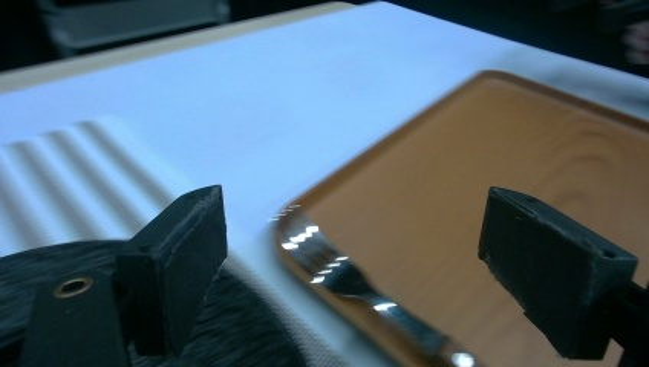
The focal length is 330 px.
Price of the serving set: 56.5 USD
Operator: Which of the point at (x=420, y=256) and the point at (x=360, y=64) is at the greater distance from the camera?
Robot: the point at (x=360, y=64)
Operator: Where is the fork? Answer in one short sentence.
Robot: The fork is on the brown tray.
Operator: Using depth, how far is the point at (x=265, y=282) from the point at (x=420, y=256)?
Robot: around 9.4 cm
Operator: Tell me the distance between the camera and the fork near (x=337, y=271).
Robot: around 18.7 cm
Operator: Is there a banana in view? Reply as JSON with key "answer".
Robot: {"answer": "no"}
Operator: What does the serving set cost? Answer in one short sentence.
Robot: The serving set costs 56.5 USD.
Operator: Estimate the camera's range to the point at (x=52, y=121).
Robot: around 27.9 cm
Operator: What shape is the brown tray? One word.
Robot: Rectangular
